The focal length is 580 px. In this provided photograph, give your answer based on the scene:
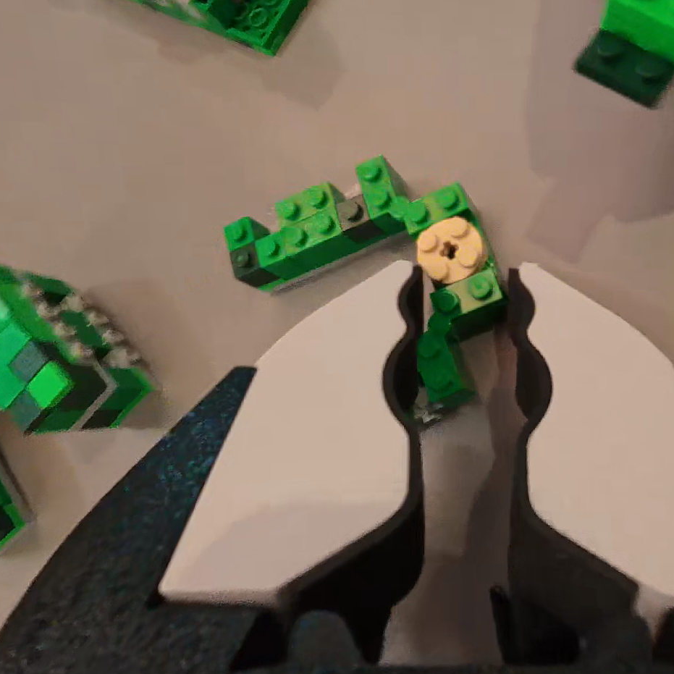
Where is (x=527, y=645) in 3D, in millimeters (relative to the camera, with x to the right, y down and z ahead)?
(43, 68, 125)

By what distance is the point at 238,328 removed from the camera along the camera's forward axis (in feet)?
0.58

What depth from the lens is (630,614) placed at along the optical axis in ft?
0.20

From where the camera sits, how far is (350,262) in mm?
165

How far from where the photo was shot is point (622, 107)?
136 millimetres

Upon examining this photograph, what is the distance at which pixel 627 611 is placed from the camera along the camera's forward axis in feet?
0.20

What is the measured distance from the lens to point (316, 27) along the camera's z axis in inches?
7.39

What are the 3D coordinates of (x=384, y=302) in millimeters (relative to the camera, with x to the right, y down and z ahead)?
(11, -7, 111)

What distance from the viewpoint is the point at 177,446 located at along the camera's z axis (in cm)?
8.8

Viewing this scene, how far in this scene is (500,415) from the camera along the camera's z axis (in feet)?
0.45

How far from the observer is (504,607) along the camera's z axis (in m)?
0.13
